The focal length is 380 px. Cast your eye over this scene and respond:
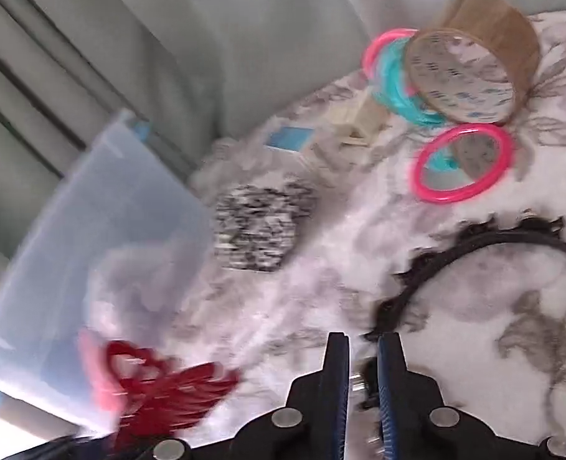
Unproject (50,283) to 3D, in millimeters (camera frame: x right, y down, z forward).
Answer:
(-201, 43, 279)

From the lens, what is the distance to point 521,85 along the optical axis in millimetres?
185

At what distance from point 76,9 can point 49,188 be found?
0.842 feet

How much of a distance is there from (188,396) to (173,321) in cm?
21.6

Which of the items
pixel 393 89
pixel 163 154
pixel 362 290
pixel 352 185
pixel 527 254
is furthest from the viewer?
pixel 163 154

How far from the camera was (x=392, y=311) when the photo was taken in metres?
0.19

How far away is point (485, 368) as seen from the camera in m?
0.14

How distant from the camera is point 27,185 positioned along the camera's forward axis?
0.46m

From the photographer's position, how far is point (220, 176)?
52.7 centimetres

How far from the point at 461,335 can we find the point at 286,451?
11.5 centimetres

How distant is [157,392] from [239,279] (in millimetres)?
169

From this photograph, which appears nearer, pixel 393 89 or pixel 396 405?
pixel 396 405

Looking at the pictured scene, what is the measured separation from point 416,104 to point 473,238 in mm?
121

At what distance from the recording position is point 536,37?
18.6cm

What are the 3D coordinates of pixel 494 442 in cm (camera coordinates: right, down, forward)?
(4.3, 4.5, 6.2)

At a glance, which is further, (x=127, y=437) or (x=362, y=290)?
(x=362, y=290)

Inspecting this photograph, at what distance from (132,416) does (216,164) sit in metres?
0.46

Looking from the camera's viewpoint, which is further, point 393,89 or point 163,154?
point 163,154

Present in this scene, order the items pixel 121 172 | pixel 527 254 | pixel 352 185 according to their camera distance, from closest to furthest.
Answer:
pixel 527 254
pixel 352 185
pixel 121 172

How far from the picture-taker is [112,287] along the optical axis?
0.33m

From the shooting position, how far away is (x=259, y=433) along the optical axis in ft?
0.25

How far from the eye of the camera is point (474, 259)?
0.17 meters

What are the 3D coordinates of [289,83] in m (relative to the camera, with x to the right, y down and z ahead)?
(0.003, -0.185, 0.460)
